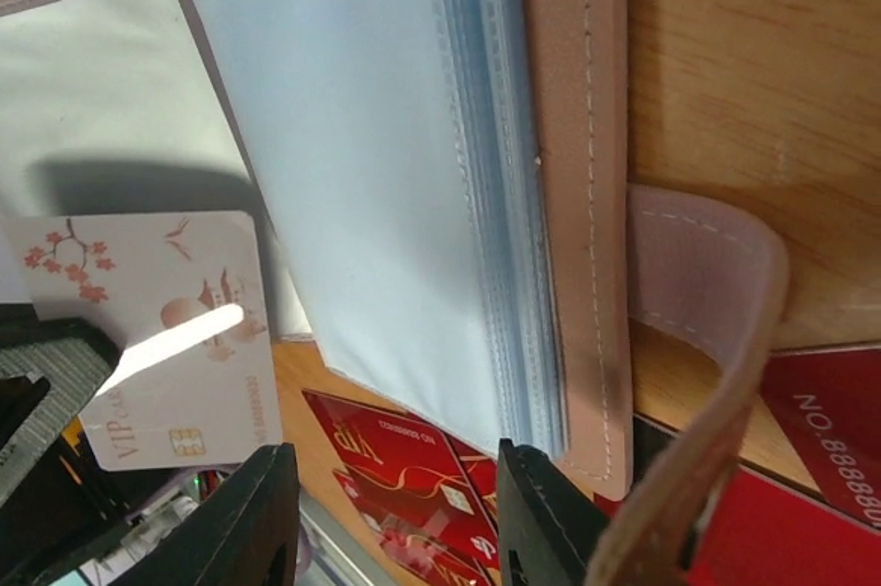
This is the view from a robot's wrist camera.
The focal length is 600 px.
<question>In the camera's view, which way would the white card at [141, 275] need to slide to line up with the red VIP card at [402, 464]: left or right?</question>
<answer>right</answer>
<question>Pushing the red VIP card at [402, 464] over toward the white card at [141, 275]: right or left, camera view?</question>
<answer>left</answer>
